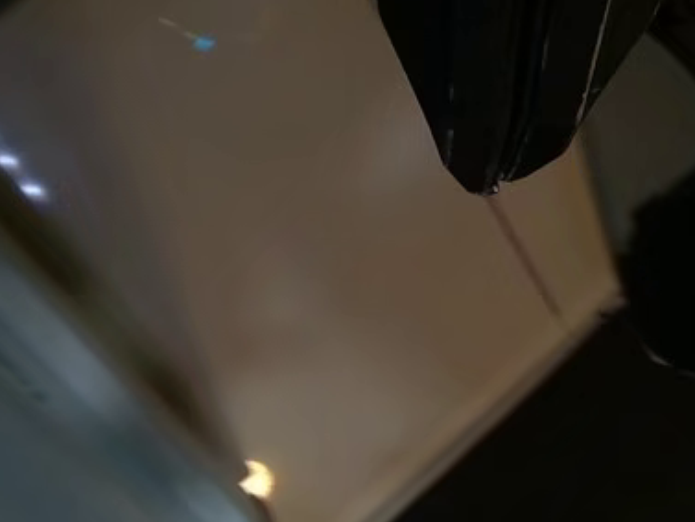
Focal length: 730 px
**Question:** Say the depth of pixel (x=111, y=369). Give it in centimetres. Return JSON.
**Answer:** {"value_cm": 40}

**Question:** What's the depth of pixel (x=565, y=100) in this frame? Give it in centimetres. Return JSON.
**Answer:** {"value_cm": 8}

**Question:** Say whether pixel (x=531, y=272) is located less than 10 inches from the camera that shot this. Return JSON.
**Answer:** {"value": false}

